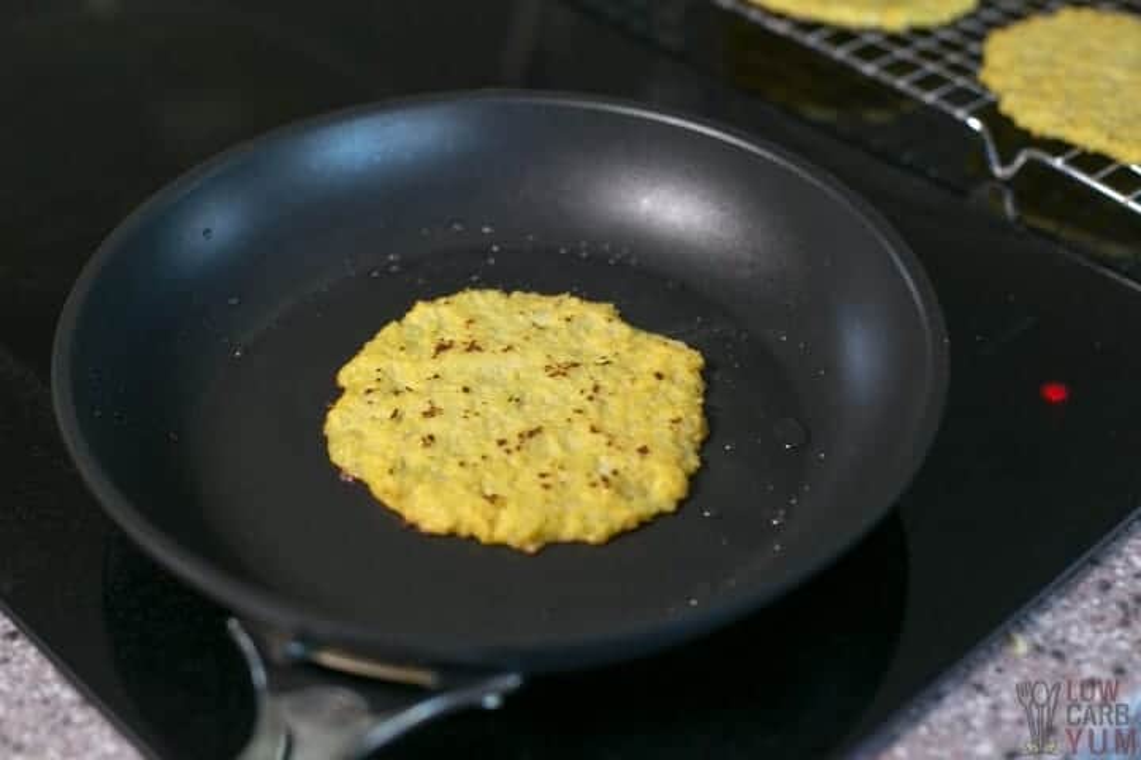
I need the length of the yellow cauliflower tortilla near 522,420. Give it in m.
=> 0.119 m
Please tell me the depth of the yellow cauliflower tortilla near 522,420 as seen from the camera. Give it in m.
=> 0.648 m
